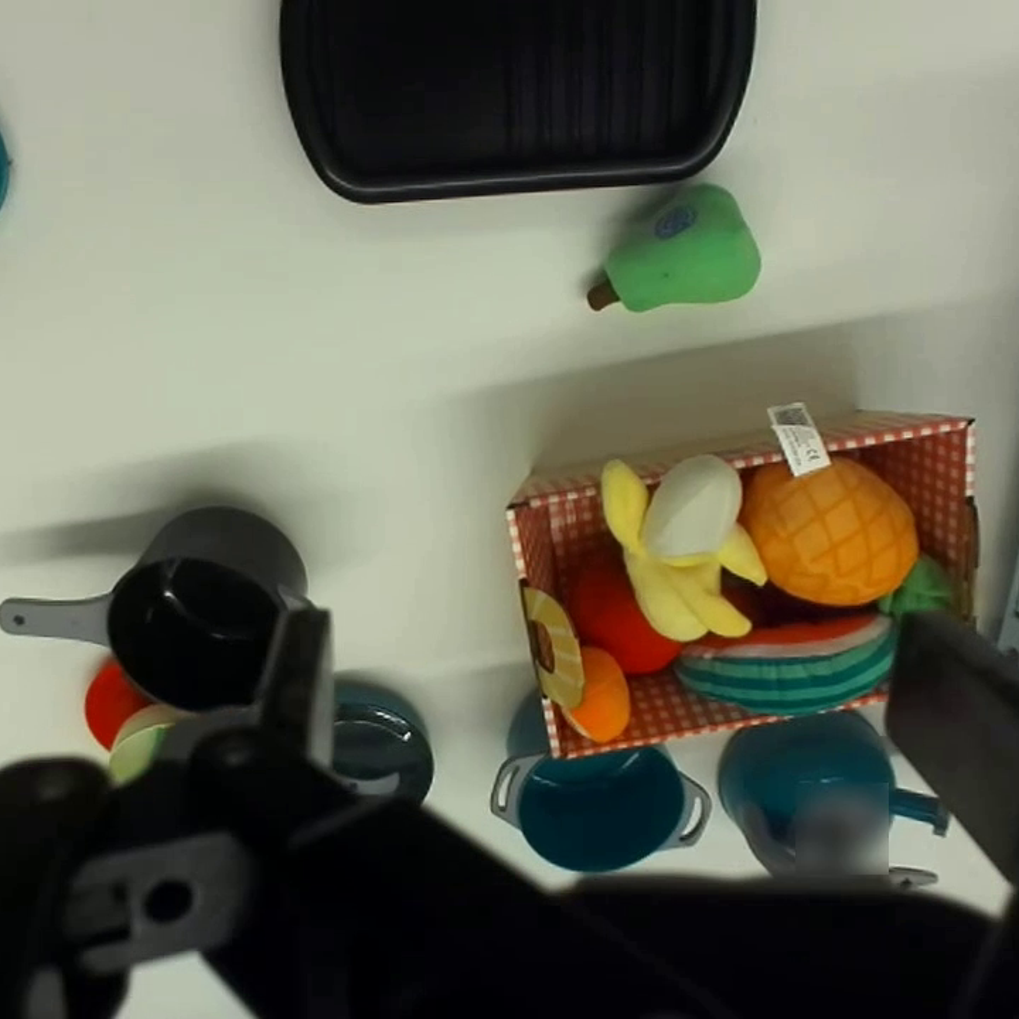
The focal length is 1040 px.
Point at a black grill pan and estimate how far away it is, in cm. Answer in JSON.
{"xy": [508, 92], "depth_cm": 58.4}
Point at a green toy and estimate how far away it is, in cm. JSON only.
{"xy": [692, 251], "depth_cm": 58.2}
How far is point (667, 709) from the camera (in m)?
0.676
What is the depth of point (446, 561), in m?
0.714
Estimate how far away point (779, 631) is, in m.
0.632
